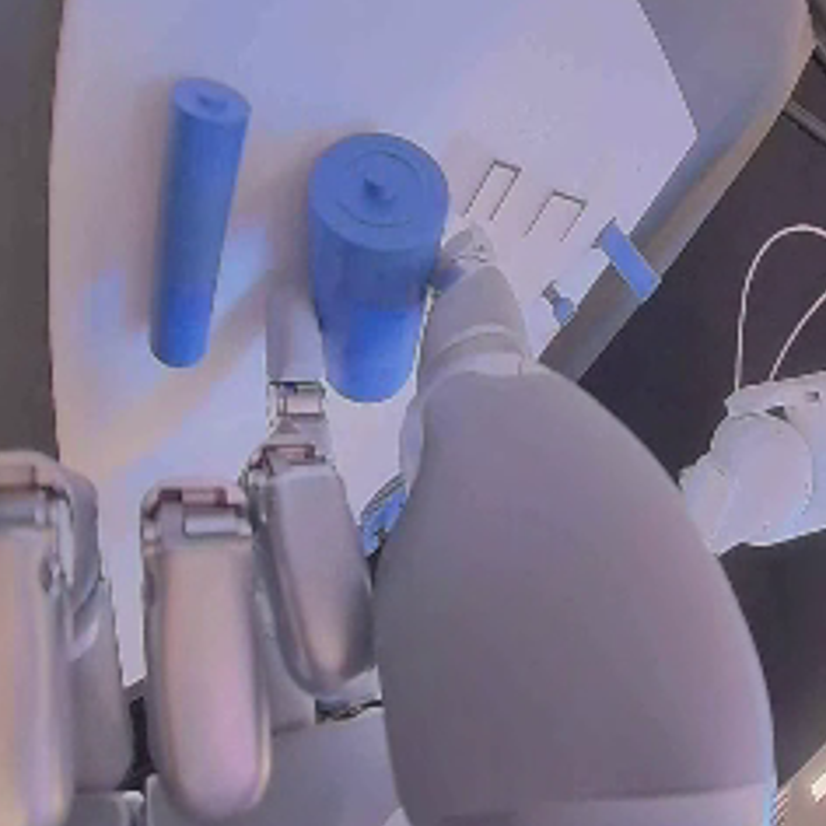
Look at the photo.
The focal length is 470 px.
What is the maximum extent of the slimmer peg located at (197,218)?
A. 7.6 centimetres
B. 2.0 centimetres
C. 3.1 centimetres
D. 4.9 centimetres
D.
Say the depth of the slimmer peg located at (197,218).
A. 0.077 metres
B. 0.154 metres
A.
